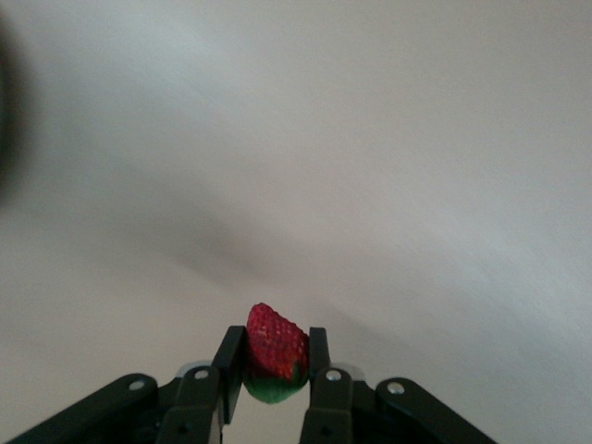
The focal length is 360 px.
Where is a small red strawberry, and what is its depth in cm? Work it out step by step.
Pixel: (276, 372)
Edges: (275, 402), (278, 314)
Size in pixels = √((278 - 275)² + (402 - 314)²) = 88 px
Actual size ≈ 3.3 cm
Distance = focal length × actual size / size in pixels = 360 × 3.3 / 88 = 13.5 cm
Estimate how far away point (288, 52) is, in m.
0.22
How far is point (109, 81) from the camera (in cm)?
22.4
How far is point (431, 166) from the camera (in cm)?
22.0
